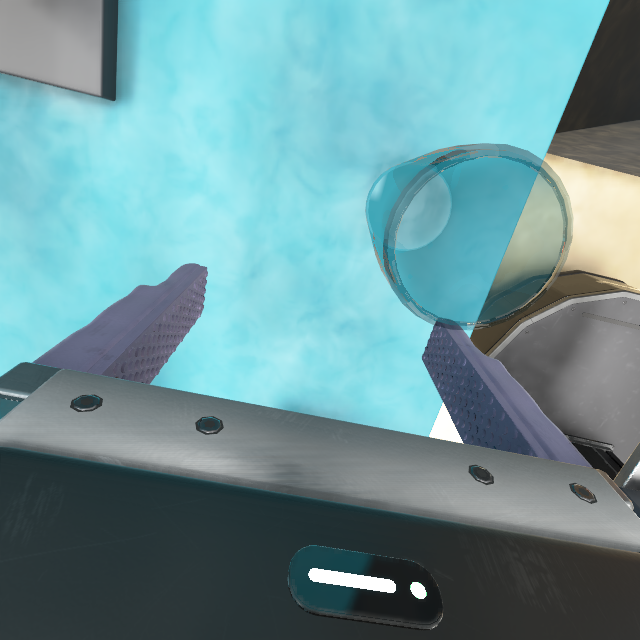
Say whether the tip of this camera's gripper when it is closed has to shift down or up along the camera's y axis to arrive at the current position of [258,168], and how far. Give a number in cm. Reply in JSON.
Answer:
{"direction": "up", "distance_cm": 11.5}

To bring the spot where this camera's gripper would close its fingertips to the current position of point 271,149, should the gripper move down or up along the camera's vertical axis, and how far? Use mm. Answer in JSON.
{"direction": "up", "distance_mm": 127}

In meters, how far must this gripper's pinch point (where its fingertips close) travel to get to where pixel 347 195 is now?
0.15

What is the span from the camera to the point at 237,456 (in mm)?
62

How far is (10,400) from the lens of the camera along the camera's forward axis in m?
0.07

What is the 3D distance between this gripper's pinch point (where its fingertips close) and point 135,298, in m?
0.08

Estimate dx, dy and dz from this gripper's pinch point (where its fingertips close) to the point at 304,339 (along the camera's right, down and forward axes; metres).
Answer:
(-0.014, 0.020, 0.163)

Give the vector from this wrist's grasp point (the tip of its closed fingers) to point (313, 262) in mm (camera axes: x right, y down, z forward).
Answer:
(-6, -46, 137)

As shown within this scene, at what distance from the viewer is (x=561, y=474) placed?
0.252ft

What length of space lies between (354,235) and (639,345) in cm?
94.4

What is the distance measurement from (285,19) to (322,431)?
0.971 ft

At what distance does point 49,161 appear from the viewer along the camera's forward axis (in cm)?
30.1

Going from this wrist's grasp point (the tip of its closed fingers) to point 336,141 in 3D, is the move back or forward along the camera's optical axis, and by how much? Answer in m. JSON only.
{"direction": "forward", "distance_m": 0.102}

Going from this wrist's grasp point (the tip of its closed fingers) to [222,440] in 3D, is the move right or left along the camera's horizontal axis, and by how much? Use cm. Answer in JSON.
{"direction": "left", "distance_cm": 1.6}

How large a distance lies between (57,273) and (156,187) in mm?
122

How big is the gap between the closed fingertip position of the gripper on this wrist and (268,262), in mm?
152

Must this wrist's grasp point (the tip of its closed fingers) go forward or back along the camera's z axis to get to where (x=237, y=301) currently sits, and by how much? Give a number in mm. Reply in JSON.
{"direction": "forward", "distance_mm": 152}

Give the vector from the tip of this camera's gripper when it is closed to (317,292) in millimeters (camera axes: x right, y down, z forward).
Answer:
(-2, -21, 146)

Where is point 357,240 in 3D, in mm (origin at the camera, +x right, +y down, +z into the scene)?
(31, -65, 314)

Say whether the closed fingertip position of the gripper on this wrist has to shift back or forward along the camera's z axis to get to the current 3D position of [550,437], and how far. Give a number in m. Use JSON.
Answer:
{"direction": "back", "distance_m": 0.078}
